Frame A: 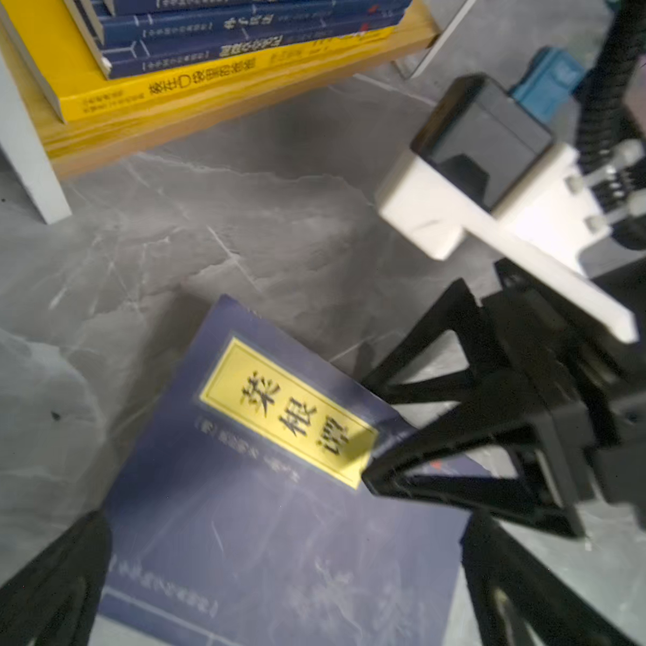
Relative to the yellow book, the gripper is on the right.
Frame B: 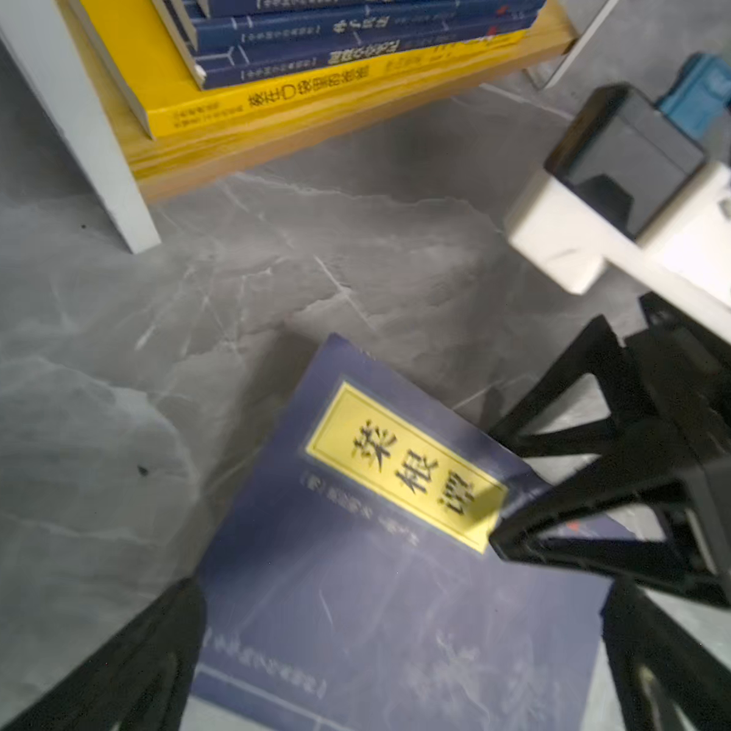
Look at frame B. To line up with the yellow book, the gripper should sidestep left.
